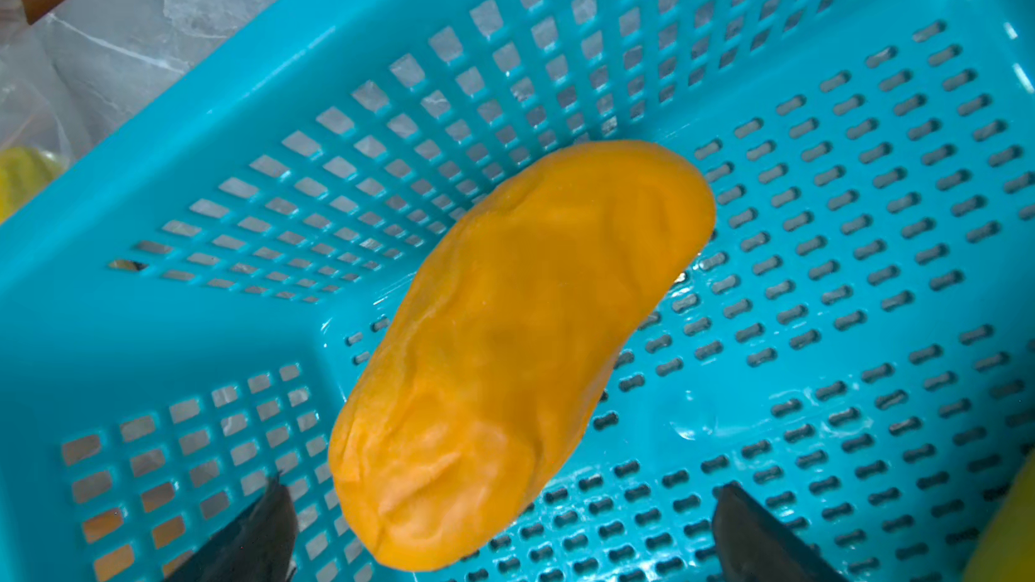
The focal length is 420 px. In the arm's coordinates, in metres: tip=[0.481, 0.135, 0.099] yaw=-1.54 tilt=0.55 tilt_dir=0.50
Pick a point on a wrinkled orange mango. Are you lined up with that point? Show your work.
Wrinkled orange mango: at (519, 354)
Where the gripper would land: (530, 462)
Error right in the image ≈ -0.003 m
Error up in the image ≈ 0.028 m
Image right, in the arm's axes = (cos(yaw), sin(yaw)) = (cos(-1.54), sin(-1.54)) = (0.031, -1.000)
Image up, in the arm's axes = (-sin(yaw), cos(yaw)) = (1.000, 0.031)
Move = error right × image right + error up × image up = -0.003 × (0.031, -1.000) + 0.028 × (1.000, 0.031) = (0.028, 0.004) m
New position = tip + move = (0.481, 0.135) + (0.028, 0.004) = (0.509, 0.139) m
Distance to move = √(0.028² + 0.004²) = 0.028 m
Lined up (within 0.02 m)? 0.028 ≥ 0.02, so no
